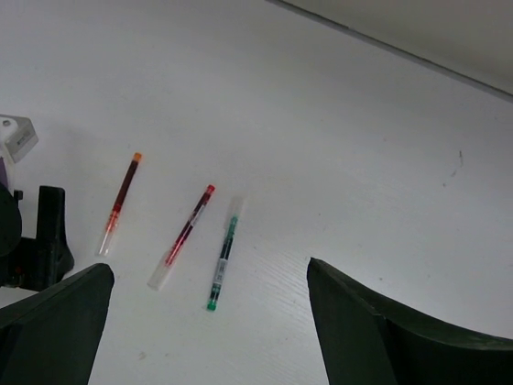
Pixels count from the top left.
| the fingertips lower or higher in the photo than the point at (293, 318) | higher |
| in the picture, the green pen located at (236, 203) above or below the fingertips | above |
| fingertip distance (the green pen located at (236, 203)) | 0.302 meters |
